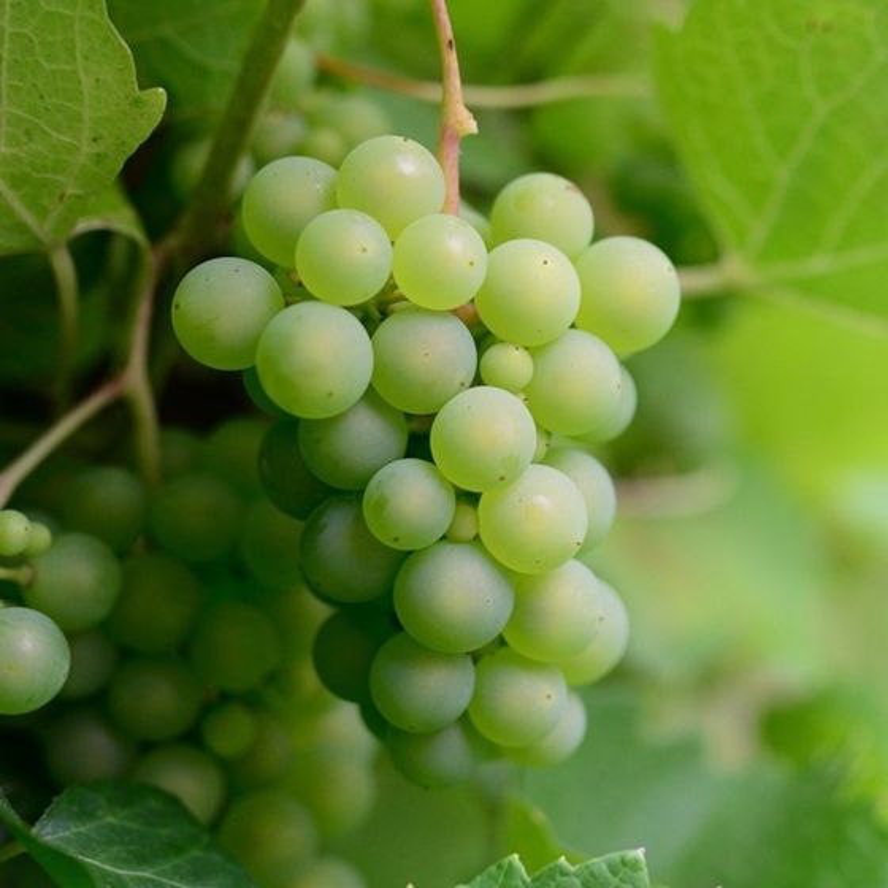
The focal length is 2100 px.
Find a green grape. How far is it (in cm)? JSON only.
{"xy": [452, 597], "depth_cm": 26.5}
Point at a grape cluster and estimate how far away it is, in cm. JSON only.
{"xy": [440, 436], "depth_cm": 26.5}
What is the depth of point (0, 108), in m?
0.28
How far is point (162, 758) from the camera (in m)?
0.30
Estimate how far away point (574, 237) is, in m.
0.29
